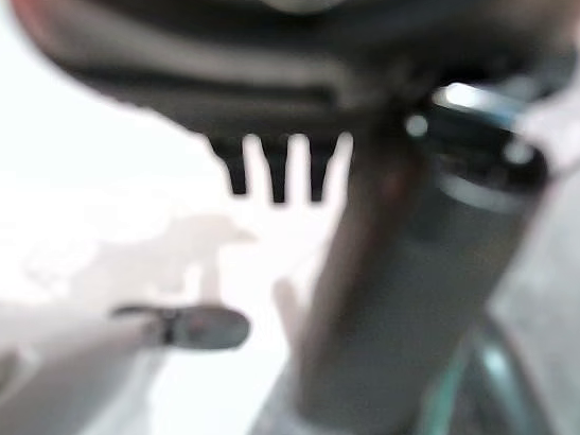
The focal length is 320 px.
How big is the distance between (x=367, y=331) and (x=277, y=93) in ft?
0.17

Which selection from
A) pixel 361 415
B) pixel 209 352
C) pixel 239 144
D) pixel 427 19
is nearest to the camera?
pixel 427 19

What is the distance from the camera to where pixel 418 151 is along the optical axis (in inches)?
1.96

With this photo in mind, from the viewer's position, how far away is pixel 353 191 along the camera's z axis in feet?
0.22

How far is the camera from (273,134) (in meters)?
0.08

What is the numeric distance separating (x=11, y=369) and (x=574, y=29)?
0.24m

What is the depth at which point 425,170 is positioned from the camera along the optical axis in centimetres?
4.7

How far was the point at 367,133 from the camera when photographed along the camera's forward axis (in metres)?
0.07

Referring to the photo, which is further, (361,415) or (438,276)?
(361,415)

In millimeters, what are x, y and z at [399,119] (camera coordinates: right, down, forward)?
(19, -17, 57)

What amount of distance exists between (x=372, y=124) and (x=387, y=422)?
7.8 cm

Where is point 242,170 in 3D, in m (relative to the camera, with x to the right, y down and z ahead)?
(-0.026, -0.026, 0.179)

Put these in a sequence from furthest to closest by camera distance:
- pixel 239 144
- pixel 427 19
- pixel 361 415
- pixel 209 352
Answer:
1. pixel 209 352
2. pixel 239 144
3. pixel 361 415
4. pixel 427 19

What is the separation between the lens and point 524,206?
1.78 inches

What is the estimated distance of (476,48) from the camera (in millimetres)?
46

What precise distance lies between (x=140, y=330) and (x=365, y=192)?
383 mm

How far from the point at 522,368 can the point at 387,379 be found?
9.0 centimetres

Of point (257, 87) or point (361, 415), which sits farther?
point (361, 415)

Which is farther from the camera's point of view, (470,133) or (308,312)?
(308,312)

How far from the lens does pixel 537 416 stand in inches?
4.48

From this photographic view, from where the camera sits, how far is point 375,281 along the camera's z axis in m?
0.06

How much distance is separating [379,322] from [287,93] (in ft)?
0.15

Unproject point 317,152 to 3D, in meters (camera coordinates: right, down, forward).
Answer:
(0.013, -0.029, 0.146)
